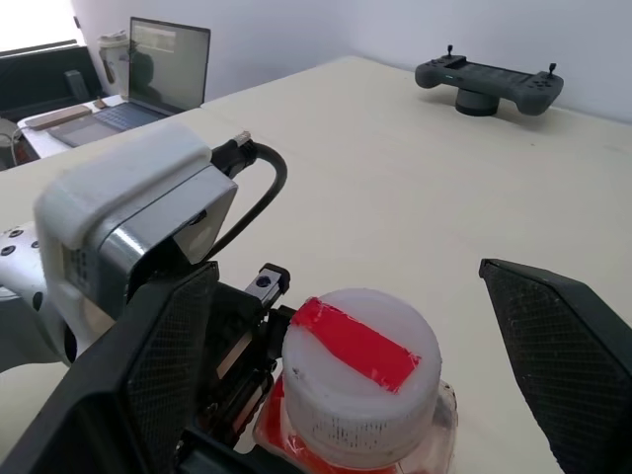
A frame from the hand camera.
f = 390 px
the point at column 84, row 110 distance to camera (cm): 103.7
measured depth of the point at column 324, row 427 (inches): 3.9
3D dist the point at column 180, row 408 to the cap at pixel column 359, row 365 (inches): 1.9
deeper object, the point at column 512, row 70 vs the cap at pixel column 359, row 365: point at column 512, row 70
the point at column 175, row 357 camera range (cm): 7.2
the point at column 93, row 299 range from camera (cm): 11.2
